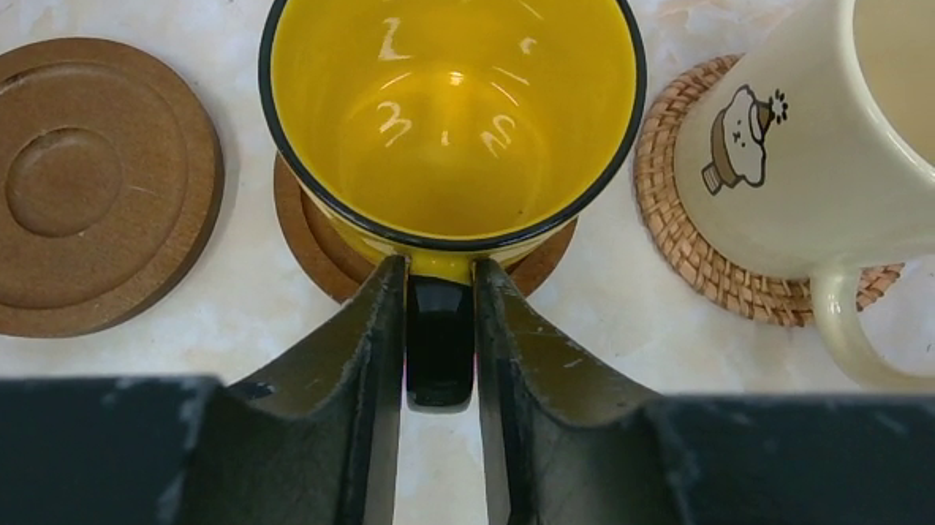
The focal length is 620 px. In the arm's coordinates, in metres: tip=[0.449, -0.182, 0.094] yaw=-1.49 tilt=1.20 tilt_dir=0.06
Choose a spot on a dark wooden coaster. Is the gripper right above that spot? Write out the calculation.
Dark wooden coaster: pixel (75, 177)
Spot straight below the gripper: (440, 275)
Offset right in the picture ≈ -0.128 m
Offset up in the picture ≈ 0.046 m
Picture right, in the arm's axes = (cos(yaw), sin(yaw)) = (cos(-1.49), sin(-1.49)) = (0.081, -0.997)
Picture up, in the arm's axes = (-sin(yaw), cos(yaw)) = (0.997, 0.081)
Move = offset right × picture right + offset up × picture up = -0.128 × (0.081, -0.997) + 0.046 × (0.997, 0.081) = (0.035, 0.131) m
New position = tip + move = (0.449, -0.182) + (0.035, 0.131) = (0.484, -0.051) m
Distance to move = √(0.035² + 0.131²) = 0.136 m
Lined up (within 0.02 m)? 0.136 ≥ 0.02, so no
